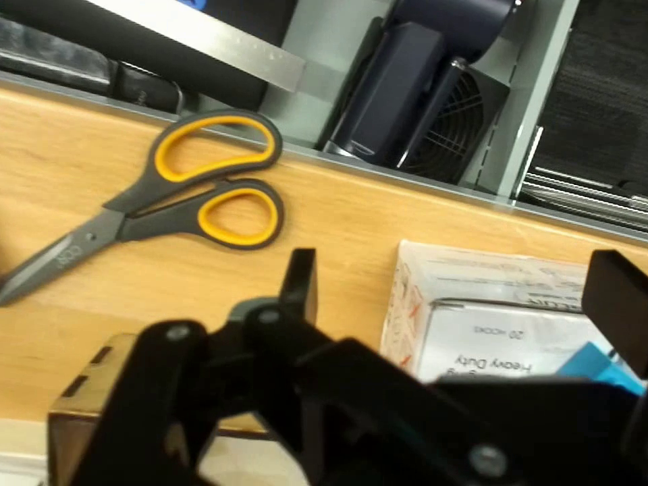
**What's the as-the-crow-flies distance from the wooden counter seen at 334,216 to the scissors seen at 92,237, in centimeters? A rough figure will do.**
14 cm

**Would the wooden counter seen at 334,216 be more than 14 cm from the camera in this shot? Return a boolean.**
true

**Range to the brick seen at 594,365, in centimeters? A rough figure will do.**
21 cm

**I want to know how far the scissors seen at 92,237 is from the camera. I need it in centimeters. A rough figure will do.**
29 cm

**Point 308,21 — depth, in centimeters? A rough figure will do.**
41 cm

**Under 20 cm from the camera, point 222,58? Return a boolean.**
false

